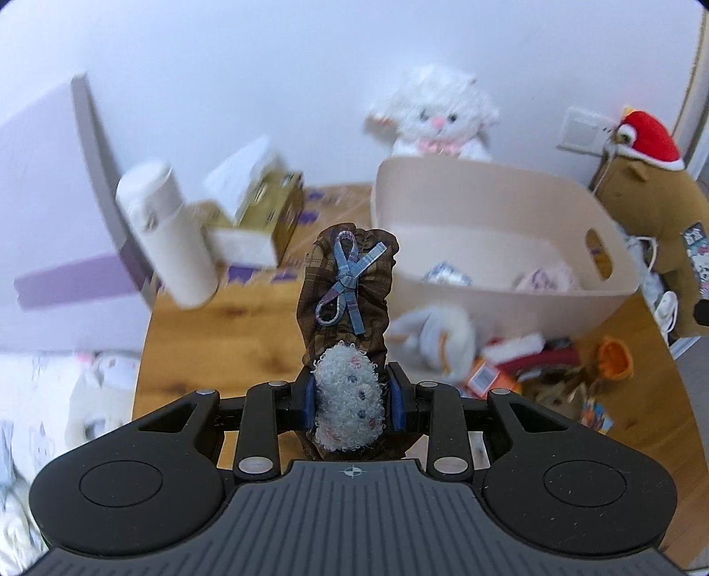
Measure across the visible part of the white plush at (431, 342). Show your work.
Real size ≈ 5.8 cm
Opposite edges: (422, 370), (445, 304)
Size in the image = √((445 − 422)² + (370 − 304)²) = 70 px
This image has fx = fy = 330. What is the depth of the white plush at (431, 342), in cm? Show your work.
Depth = focal length × real size / size in the image = 330 × 5.8 / 70 = 27.3 cm
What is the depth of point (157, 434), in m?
0.064
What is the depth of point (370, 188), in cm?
53.4
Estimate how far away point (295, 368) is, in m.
0.337
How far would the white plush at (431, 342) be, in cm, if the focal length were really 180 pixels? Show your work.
Depth = focal length × real size / size in the image = 180 × 5.8 / 70 = 14.9 cm
